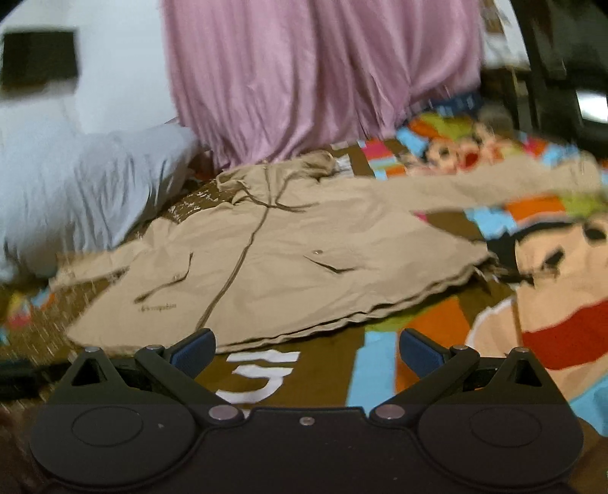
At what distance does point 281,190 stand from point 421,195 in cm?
32.8

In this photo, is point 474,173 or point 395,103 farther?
point 395,103

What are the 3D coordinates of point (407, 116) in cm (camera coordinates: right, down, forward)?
(47.9, -69.0, 116.2)

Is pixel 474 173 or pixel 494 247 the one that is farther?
pixel 474 173

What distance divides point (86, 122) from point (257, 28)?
1.312 meters

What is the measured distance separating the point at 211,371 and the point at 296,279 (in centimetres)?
14.7

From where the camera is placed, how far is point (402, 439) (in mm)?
45

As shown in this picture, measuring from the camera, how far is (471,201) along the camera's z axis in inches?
14.93

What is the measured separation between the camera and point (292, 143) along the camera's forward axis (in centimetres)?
106.9

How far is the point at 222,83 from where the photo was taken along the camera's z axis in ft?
3.613

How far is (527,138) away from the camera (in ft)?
1.654

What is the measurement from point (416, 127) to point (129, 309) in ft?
3.583

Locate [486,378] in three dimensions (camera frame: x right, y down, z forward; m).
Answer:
(0.059, 0.038, 0.073)

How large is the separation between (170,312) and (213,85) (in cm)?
123.8

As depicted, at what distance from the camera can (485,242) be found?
29.6cm

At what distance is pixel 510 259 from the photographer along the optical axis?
24.9cm

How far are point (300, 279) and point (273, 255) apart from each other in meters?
0.095

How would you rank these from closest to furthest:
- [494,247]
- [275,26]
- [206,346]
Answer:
1. [206,346]
2. [494,247]
3. [275,26]

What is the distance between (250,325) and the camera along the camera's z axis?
10.04 inches

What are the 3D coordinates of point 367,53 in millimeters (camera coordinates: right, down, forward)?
(290, -993, 1063)

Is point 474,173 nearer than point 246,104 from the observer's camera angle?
Yes

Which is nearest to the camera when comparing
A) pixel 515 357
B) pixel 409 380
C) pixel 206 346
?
pixel 515 357

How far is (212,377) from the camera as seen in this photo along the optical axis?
0.658 feet
